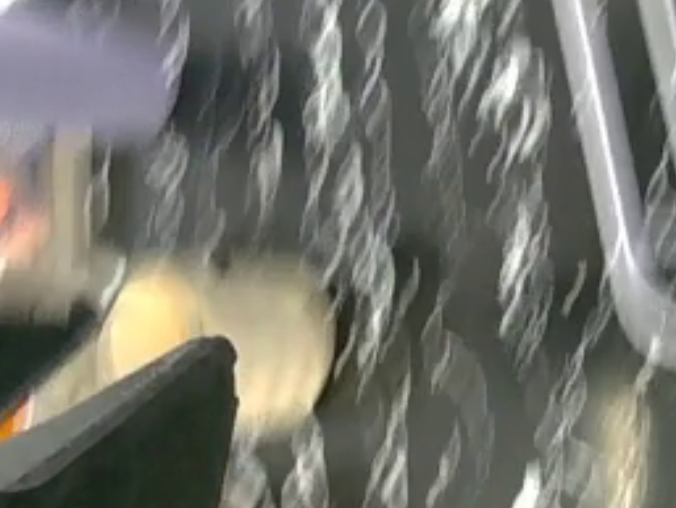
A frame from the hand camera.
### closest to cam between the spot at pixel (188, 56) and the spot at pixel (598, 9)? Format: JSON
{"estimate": "spot at pixel (598, 9)"}

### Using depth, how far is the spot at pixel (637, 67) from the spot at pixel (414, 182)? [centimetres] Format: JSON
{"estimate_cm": 13.8}

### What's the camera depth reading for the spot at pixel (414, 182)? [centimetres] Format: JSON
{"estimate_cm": 51.1}

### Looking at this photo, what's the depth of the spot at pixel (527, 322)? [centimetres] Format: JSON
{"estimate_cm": 45.6}

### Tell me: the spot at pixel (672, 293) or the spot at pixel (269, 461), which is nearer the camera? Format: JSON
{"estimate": "spot at pixel (672, 293)"}

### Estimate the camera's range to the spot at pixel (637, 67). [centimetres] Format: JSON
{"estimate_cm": 41.1}

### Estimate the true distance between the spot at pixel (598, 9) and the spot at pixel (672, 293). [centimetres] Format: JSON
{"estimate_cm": 12.6}

